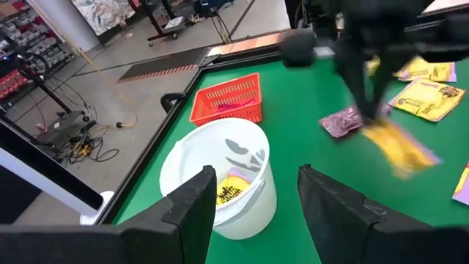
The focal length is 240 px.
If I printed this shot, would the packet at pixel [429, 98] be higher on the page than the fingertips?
Yes
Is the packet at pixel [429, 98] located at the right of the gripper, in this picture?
Yes
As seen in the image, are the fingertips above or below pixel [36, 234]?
Above
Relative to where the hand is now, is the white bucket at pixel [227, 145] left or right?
left
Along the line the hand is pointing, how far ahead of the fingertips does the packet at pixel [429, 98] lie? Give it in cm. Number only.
28.0
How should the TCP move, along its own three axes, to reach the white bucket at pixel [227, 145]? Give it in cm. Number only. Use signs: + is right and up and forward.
-2.5, -8.8, 24.7
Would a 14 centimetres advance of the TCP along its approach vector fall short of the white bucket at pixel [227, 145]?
Yes
